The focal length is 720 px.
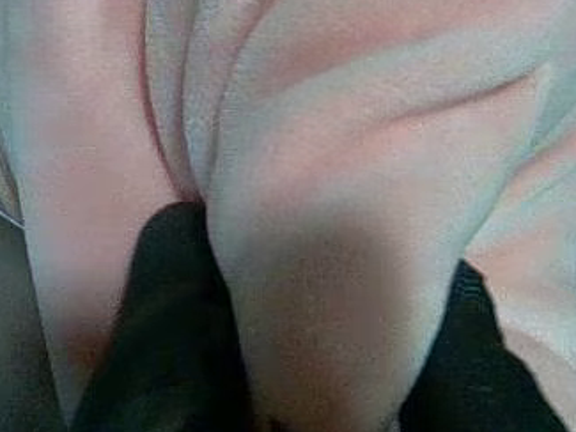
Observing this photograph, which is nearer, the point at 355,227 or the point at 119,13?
the point at 355,227

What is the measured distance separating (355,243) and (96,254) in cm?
4.8

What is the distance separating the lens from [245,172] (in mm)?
66

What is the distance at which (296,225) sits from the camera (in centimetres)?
6.3

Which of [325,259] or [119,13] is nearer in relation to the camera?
[325,259]

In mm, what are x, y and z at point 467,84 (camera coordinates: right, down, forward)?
(16, -12, 65)

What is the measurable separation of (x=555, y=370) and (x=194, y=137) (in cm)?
6.9

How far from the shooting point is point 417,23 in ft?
0.210

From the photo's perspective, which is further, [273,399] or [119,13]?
[119,13]

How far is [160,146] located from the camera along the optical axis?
9.3 centimetres

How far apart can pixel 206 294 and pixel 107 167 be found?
0.110ft

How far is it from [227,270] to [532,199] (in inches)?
2.84

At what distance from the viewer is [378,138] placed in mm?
62

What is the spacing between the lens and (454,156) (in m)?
0.064

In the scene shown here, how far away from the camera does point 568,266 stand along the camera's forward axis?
0.419 feet

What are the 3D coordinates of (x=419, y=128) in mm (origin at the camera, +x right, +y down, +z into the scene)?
(11, -8, 64)

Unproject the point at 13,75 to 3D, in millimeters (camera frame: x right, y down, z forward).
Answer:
(-39, -20, 99)

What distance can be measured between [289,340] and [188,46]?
0.116ft

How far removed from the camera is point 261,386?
0.208ft

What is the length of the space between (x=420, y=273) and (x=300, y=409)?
0.051 ft

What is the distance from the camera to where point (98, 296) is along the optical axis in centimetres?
9.8
